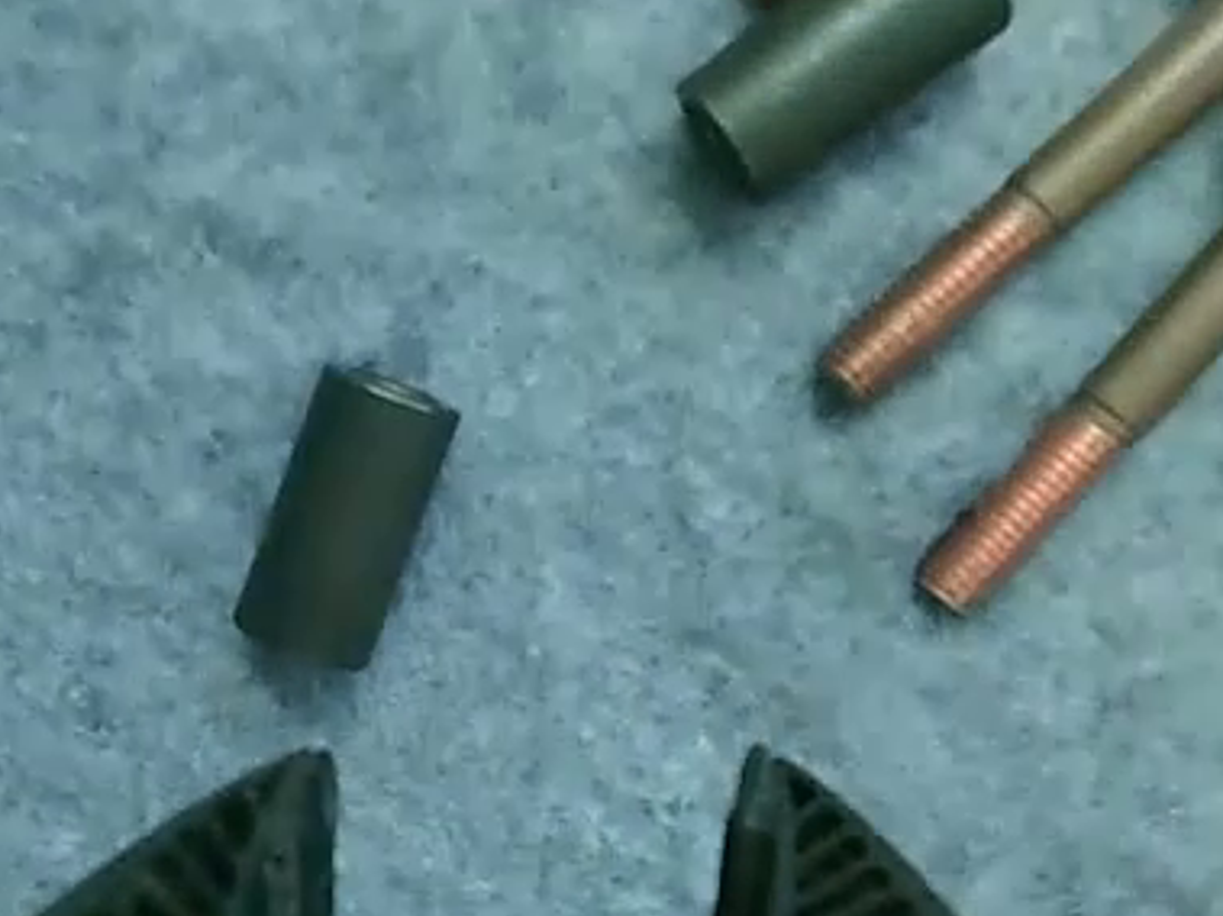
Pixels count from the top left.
Question: what depth is the sleeved bolt near (847, 43) at
In cm, please. Roughly is fine. Format: JSON
Answer: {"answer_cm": 16}

Question: What's the real length of the loose sleeve near (350, 517), longest dimension, in cm? Roughly is fine. Format: JSON
Answer: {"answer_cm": 4}

Question: Tell me the distance from the viewpoint to the loose sleeve near (350, 517). In cm, please. Roughly is fine. Format: JSON
Answer: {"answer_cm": 17}

Question: Tell me if the loose sleeve near (350, 517) is wider than 3.1 centimetres. Format: JSON
Answer: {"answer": false}

